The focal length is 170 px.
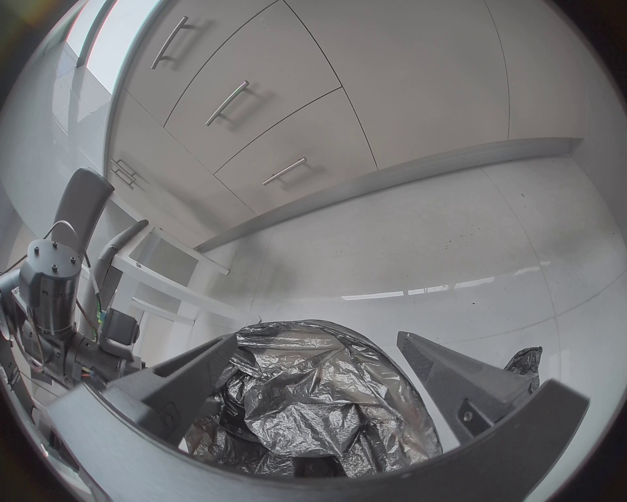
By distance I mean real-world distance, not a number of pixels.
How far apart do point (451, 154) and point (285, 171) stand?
0.472 meters

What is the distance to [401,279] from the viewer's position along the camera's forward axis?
345 millimetres

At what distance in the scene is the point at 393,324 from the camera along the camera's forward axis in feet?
1.009

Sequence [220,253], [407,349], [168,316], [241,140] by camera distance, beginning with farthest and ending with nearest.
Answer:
[220,253]
[168,316]
[241,140]
[407,349]

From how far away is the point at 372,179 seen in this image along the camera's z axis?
19.26 inches

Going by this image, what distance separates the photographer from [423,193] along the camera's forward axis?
42.4 centimetres

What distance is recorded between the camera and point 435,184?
1.355 feet

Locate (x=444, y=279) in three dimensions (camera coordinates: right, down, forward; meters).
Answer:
(0.268, 0.055, 0.293)

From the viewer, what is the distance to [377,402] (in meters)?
0.079

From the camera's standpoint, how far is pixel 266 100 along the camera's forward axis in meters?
0.291

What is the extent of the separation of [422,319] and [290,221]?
22.87 inches

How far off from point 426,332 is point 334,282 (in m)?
0.242

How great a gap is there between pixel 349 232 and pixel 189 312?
0.938 metres

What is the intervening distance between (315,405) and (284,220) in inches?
27.04

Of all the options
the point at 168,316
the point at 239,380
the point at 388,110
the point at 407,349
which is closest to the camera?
the point at 407,349

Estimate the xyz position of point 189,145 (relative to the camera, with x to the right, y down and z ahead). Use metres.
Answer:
(-0.373, -0.320, 0.383)

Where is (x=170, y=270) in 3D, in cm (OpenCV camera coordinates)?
(-94.3, 12.0, 90.5)

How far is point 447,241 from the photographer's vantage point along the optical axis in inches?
12.78

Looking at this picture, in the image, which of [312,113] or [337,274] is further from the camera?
[337,274]

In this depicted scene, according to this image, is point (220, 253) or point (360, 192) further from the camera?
point (220, 253)

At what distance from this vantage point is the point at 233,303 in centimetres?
61.4

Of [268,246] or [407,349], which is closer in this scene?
[407,349]

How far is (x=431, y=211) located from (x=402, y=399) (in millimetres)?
443
